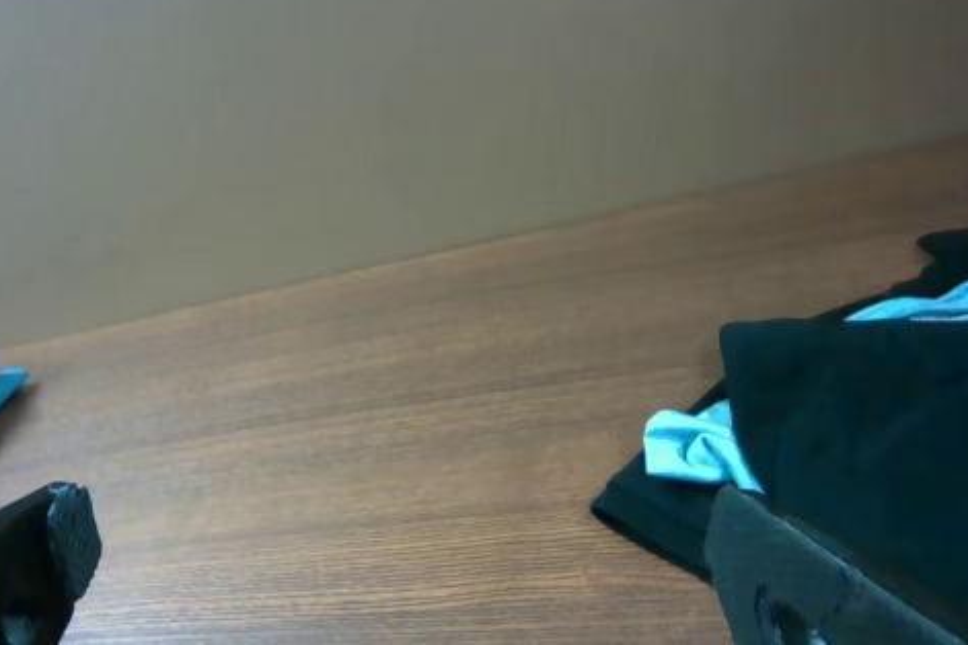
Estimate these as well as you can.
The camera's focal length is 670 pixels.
| the black garment near (652, 510) fingertip range | 238 millimetres |
